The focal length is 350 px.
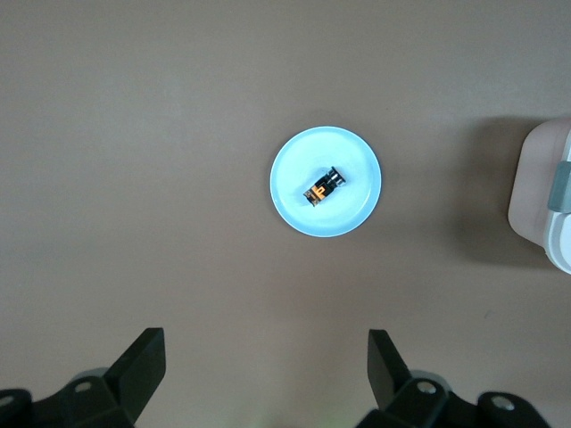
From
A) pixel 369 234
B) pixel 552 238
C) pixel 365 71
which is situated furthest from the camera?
pixel 369 234

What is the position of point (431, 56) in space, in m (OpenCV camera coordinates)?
(0.229, -0.259, 0.550)

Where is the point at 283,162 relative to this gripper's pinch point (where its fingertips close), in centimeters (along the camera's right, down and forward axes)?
(0.2, -15.5, 42.1)

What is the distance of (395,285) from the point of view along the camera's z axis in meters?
0.630

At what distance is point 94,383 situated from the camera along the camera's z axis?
0.106 metres

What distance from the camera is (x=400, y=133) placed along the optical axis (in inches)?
22.70

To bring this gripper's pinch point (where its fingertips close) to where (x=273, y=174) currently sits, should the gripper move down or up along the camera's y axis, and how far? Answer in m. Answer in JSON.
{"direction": "up", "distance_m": 0.135}

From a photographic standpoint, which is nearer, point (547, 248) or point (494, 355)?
point (547, 248)

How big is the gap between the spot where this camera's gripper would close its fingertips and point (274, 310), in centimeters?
49.6

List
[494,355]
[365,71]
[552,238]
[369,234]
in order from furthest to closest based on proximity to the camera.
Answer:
[494,355] → [369,234] → [365,71] → [552,238]

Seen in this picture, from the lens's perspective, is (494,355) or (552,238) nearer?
(552,238)

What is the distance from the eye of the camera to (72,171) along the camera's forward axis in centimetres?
60.4

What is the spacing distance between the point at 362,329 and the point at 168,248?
391 mm

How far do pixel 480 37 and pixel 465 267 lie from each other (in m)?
0.383

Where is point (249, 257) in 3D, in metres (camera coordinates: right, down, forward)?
(-0.071, 0.071, 0.627)

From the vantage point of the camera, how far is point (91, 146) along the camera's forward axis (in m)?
0.594

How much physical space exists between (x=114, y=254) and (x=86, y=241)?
57mm

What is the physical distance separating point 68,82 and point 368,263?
60.2 centimetres

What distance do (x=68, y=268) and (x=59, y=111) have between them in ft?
0.928

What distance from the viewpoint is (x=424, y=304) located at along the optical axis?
636 mm

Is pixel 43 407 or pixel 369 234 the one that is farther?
pixel 369 234

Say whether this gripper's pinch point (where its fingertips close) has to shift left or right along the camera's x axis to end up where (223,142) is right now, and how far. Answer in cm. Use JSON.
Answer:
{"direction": "left", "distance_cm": 10.0}

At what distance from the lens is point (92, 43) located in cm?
56.0

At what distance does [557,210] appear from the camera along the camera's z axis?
1.458 ft

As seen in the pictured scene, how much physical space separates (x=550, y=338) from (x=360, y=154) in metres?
0.501

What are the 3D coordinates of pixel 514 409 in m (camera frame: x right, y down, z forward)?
(0.061, 0.052, 0.093)

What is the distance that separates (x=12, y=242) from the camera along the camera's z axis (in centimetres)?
63.4
